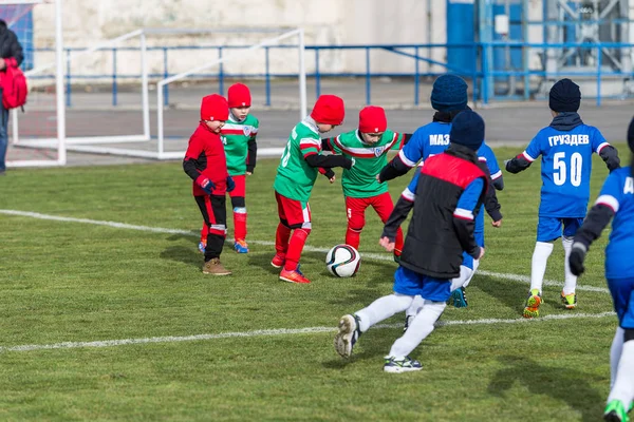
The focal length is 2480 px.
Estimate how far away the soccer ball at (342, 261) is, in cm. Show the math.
Edges: (325, 261), (360, 261)
True size: about 26.9 cm
Size in pixels = 360 - 325 = 35 px
Depth = focal length * true size / size in pixels = 2480 * 26.9 / 35 = 1906.1 cm
